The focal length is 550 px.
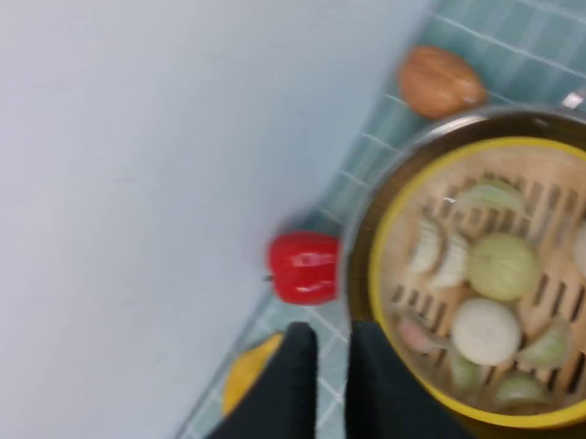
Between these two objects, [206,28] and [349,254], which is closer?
[206,28]

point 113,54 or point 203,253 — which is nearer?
point 113,54

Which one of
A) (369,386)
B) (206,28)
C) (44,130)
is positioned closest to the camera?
(369,386)

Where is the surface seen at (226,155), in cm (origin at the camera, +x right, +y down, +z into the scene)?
(-5.5, -5.3, 45.8)

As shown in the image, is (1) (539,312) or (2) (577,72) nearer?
(1) (539,312)

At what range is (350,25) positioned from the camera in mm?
483

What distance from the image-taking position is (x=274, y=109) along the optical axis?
47.2 centimetres

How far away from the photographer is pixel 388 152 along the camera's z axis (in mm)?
547

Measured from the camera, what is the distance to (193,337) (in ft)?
1.79

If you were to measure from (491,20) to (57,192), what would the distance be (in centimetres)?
39.8

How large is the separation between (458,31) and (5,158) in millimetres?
399

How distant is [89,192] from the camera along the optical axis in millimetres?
383

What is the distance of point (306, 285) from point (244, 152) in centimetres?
13.6

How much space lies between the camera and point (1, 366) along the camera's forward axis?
40.9 centimetres

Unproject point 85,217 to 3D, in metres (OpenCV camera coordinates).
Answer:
(-0.144, -0.001, 0.392)

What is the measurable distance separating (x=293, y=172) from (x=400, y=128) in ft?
0.38

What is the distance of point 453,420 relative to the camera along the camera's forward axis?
78 mm

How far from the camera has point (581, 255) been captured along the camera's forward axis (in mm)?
378

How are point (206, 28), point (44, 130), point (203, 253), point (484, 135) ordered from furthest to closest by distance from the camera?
1. point (203, 253)
2. point (484, 135)
3. point (206, 28)
4. point (44, 130)

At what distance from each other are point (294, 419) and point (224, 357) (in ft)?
1.77

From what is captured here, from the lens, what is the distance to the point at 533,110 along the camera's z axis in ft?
1.31

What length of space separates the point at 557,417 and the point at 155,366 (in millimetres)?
349

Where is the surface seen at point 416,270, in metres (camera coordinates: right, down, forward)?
(0.100, 0.041, 0.441)
